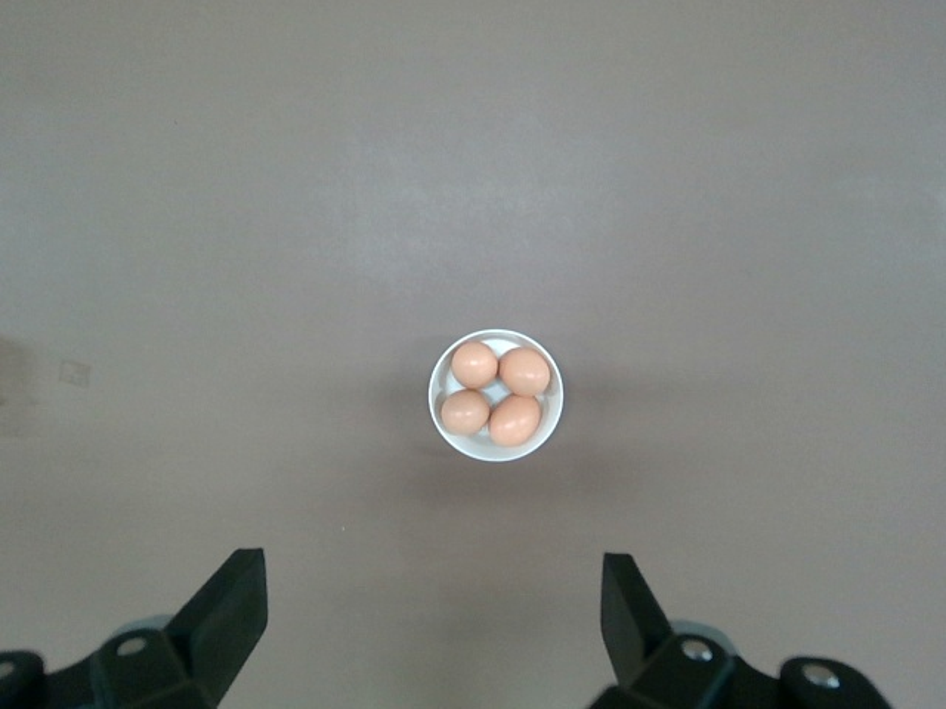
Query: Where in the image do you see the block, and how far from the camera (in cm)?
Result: This photo doesn't show any block.
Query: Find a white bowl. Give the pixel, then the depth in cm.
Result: x=495, y=395, 53.1cm
